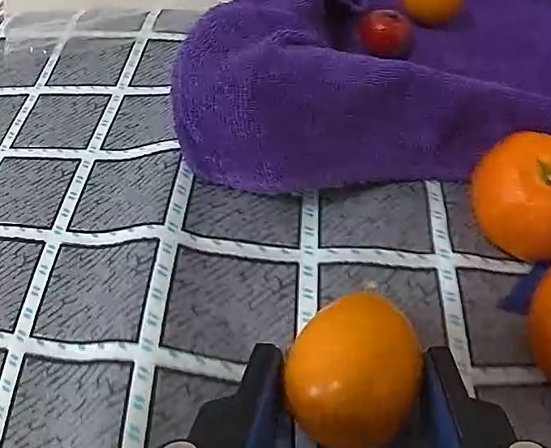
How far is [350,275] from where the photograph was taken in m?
0.144

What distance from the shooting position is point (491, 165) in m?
0.142

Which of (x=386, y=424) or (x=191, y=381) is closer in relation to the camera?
(x=386, y=424)

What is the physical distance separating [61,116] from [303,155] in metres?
0.110

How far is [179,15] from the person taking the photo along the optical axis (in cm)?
23.6

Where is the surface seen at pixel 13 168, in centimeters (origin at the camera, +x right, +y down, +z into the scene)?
(-10.2, -2.1, 17.3)

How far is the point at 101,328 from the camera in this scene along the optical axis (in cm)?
13.1

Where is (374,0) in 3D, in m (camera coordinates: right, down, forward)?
(0.051, -0.124, 0.253)

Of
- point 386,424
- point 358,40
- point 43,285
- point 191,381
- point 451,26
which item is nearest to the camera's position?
point 386,424

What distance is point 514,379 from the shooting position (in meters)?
0.119

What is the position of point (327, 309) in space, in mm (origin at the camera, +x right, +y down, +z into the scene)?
(12, 20, 114)

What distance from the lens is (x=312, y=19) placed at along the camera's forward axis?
0.183m

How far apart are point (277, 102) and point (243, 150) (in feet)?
0.059

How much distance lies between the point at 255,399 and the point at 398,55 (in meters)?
0.169

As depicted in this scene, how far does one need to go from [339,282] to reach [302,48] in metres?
0.073

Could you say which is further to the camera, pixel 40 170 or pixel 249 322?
pixel 40 170

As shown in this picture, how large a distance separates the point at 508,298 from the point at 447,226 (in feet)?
0.105

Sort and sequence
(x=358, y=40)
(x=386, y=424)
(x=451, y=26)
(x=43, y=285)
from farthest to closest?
(x=451, y=26) > (x=358, y=40) > (x=43, y=285) > (x=386, y=424)

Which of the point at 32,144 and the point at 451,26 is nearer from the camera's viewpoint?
the point at 32,144

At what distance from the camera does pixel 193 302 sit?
0.446 feet

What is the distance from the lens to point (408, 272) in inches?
5.70

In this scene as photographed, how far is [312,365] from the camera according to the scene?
10.2cm

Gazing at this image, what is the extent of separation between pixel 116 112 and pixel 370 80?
0.105m
